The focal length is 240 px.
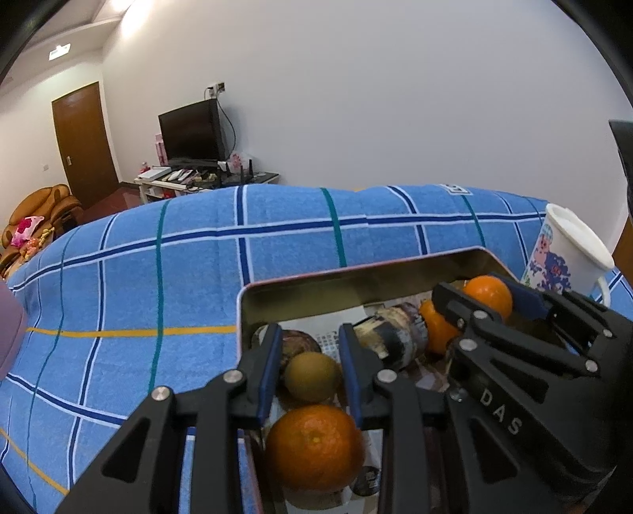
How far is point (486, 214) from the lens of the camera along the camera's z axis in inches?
8.29

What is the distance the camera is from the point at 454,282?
0.190 metres

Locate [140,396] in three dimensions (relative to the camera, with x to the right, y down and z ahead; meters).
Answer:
(-0.120, 0.089, 0.123)

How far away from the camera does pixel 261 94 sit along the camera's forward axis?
44.14 inches

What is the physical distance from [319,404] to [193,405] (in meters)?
0.063

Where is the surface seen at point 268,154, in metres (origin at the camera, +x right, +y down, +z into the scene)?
(-0.254, -0.717, 1.363)

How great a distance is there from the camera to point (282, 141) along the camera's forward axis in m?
1.258

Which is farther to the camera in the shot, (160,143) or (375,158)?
(160,143)

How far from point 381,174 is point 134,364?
1.195 meters

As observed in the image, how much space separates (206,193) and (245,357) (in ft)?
0.589

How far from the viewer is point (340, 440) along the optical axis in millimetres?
84

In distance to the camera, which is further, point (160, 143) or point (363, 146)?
point (160, 143)

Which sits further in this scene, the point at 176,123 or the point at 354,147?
the point at 176,123

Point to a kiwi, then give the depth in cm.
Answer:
(313,376), 10.6 cm

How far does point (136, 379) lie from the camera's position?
133mm

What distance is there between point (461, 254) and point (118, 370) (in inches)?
11.47

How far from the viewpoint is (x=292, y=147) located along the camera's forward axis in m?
1.254

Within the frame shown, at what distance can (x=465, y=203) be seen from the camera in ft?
0.698
